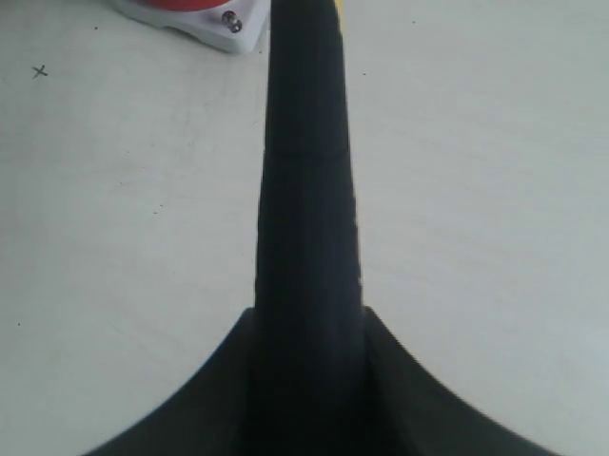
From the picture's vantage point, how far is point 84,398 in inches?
10.45

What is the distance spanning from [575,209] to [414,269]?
0.091 metres

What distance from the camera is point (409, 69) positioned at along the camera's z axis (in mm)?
267

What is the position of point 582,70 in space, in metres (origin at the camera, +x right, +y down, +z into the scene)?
(0.154, -0.077, 0.260)

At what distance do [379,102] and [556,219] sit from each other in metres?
0.115

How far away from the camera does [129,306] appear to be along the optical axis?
10.52 inches

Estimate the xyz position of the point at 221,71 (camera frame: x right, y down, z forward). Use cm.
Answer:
(-4.7, -8.1, 27.4)

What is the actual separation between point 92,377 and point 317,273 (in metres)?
0.231

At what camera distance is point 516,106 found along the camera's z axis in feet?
0.856

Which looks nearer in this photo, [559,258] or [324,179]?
[324,179]

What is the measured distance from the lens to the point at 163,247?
26.8 centimetres

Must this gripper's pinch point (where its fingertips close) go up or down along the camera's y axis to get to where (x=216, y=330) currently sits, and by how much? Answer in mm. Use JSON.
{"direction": "down", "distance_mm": 33}

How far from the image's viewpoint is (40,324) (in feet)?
0.886

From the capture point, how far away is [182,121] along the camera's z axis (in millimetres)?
273

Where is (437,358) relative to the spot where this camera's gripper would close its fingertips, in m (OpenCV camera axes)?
(0.071, 0.046, 0.133)

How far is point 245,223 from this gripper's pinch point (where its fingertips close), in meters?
0.152

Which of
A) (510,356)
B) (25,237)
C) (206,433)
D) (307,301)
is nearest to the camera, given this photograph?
(206,433)

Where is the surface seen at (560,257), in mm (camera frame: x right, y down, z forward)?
(138, 26, 253)

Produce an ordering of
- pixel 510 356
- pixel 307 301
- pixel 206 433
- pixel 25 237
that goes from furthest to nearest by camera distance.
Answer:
pixel 25 237, pixel 510 356, pixel 307 301, pixel 206 433

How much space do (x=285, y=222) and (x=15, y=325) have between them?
0.822 ft

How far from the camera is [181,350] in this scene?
0.263 meters

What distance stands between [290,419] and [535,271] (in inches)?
8.74

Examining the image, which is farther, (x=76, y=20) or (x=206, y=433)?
(x=76, y=20)

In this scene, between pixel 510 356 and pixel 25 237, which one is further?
pixel 25 237

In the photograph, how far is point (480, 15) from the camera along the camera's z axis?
267 mm

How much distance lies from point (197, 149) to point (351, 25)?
11.4cm

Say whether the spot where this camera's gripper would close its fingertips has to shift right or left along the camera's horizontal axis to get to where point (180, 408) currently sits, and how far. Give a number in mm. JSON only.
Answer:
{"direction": "left", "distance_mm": 20}
